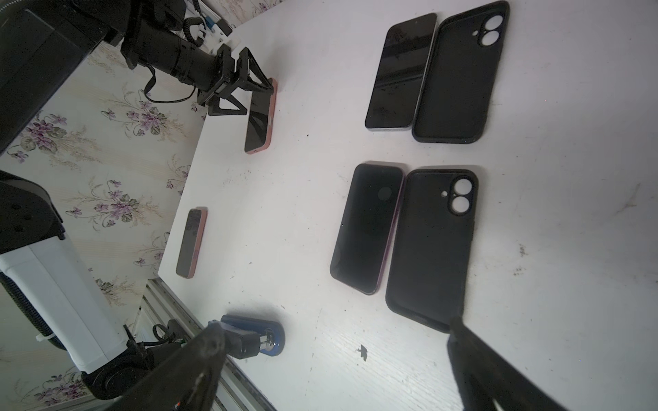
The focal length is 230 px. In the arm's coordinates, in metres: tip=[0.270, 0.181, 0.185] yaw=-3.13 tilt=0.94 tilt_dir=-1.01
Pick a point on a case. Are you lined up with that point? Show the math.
Case: pixel (458, 84)
Where the gripper would land if it went straight down: (432, 300)
Offset right in the image ~ 0.055 m
Offset up in the image ~ 0.217 m
Image right, in the arm's axes = (cos(yaw), sin(yaw)) = (cos(-3.13), sin(-3.13)) = (-1.000, -0.012)
Image up, in the arm's axes = (-sin(yaw), cos(yaw)) = (0.012, -1.000)
Move = offset right * image right + offset up * image up = 0.055 * (-1.000, -0.012) + 0.217 * (0.012, -1.000) = (-0.052, -0.218) m
Target = tip + move = (0.270, 0.181) + (-0.052, -0.218) = (0.218, -0.037) m
Distance to move = sqrt((-0.052)**2 + (-0.218)**2) = 0.224 m
Lined up (within 0.02 m)? 0.224 >= 0.02, so no
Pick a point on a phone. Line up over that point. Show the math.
Phone: pixel (371, 206)
Where the gripper would land if it went straight down: (432, 300)
Offset right in the image ~ -0.059 m
Offset up in the image ~ 0.101 m
Image right, in the arm's axes = (cos(yaw), sin(yaw)) = (cos(-3.13), sin(-3.13)) = (-1.000, -0.012)
Image up, in the arm's axes = (-sin(yaw), cos(yaw)) = (0.012, -1.000)
Move = offset right * image right + offset up * image up = -0.059 * (-1.000, -0.012) + 0.101 * (0.012, -1.000) = (0.060, -0.100) m
Target = tip + move = (0.270, 0.181) + (0.060, -0.100) = (0.330, 0.081) m
Distance to move = sqrt(0.060**2 + (-0.100)**2) = 0.117 m
Lined up before the move (within 0.02 m)? 0.117 >= 0.02, so no
